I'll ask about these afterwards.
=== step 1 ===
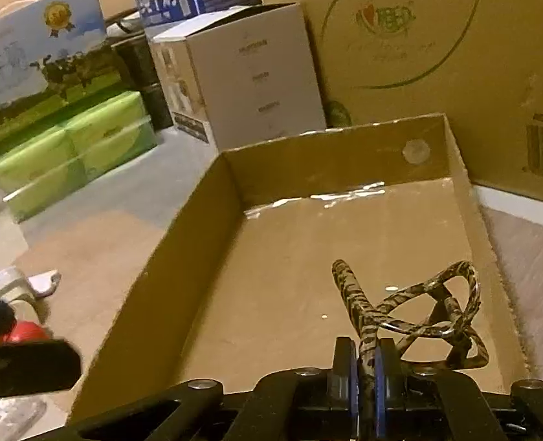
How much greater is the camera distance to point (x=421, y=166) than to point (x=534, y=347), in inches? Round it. approximately 7 inches
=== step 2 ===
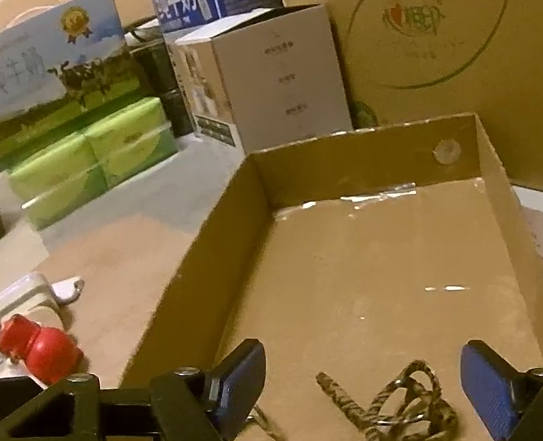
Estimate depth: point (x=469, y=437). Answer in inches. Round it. approximately 8 inches
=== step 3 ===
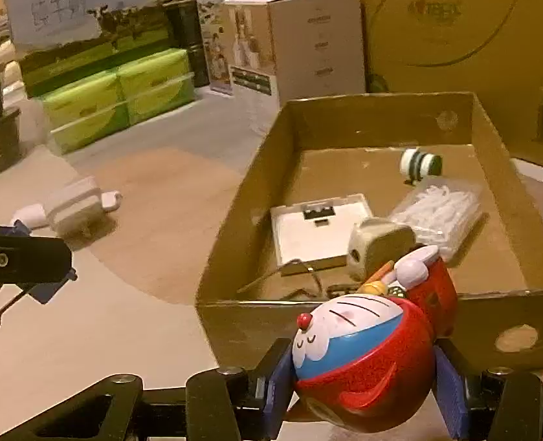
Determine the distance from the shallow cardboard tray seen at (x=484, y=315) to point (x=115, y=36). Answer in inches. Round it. approximately 29 inches
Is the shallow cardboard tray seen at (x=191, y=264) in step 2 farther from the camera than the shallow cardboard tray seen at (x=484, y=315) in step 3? yes
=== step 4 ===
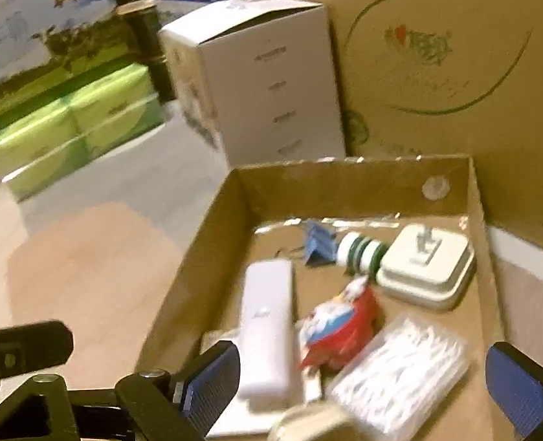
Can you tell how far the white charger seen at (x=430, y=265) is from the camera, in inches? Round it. approximately 13 inches
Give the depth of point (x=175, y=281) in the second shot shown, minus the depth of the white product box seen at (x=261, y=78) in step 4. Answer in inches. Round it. -6 inches
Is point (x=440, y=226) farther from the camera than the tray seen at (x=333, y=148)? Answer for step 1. no
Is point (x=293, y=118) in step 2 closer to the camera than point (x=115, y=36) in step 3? yes
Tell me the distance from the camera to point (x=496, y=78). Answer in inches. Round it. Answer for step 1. approximately 13 inches
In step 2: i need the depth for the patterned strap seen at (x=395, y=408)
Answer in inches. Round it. approximately 9 inches
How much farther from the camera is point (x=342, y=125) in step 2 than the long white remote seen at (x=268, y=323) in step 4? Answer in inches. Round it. 7 inches
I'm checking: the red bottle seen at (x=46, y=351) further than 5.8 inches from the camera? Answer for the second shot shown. yes
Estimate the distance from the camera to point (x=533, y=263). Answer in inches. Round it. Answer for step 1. approximately 12 inches
